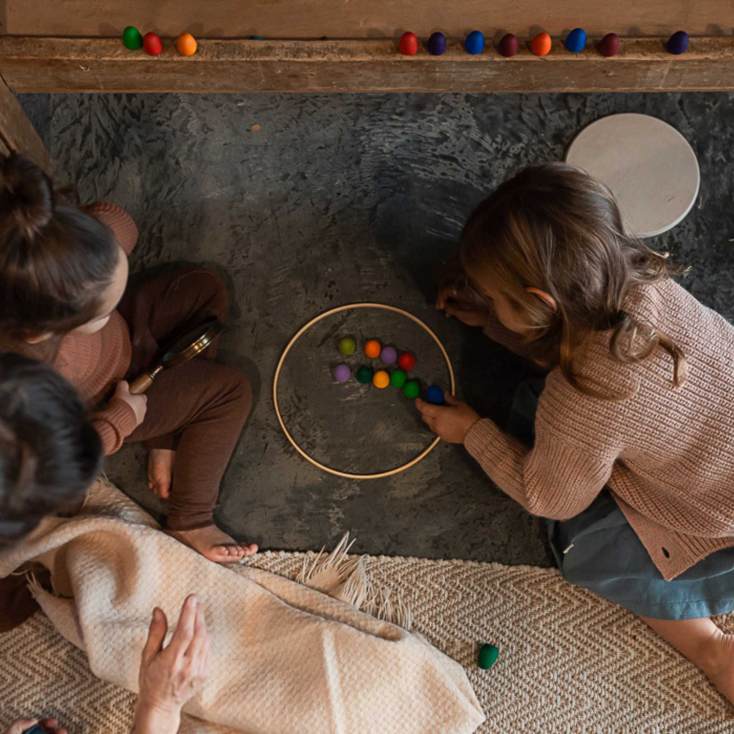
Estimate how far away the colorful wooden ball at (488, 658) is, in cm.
109.1
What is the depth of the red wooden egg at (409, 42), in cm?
104.8
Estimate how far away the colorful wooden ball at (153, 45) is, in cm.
104.6
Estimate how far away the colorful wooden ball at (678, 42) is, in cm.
104.7
